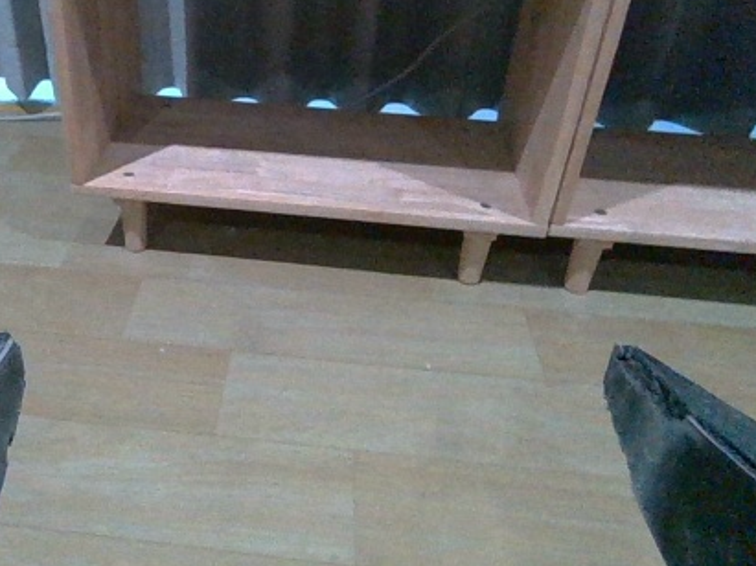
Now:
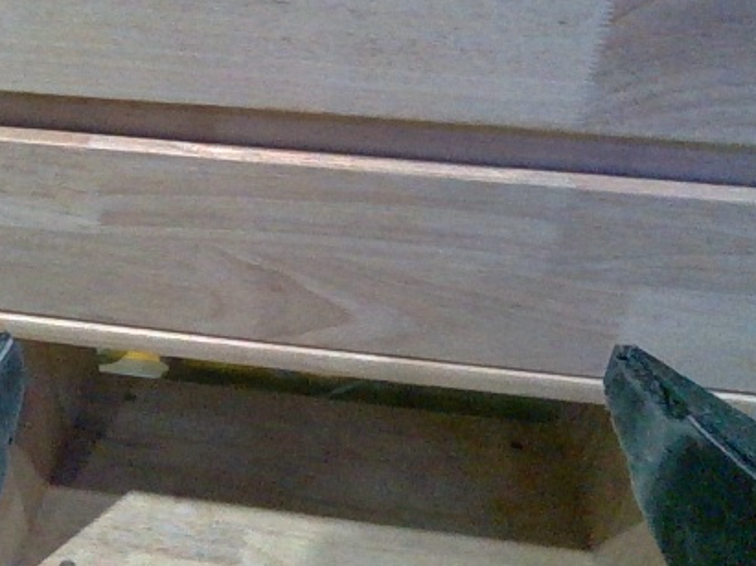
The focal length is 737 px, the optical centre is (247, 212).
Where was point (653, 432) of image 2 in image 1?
on the gripper
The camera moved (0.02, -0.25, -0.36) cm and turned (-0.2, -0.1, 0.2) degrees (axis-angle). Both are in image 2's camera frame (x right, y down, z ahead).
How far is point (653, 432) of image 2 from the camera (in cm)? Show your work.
In image 1: it moves with the camera, so can't triangulate
Depth by eye ≈ 9.1 cm
